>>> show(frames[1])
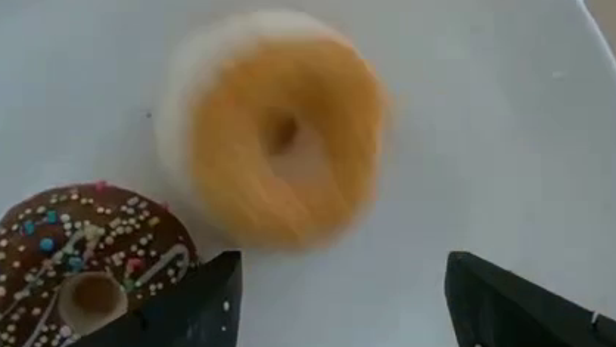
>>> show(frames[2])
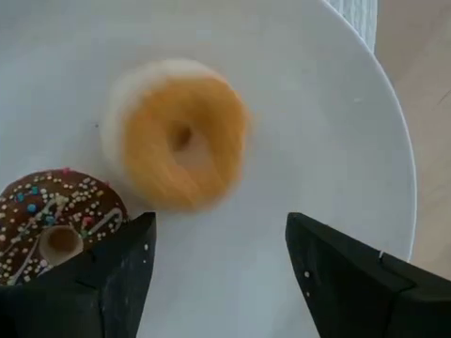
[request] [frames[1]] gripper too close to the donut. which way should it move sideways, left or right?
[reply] Right.
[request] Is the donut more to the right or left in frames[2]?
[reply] Left.
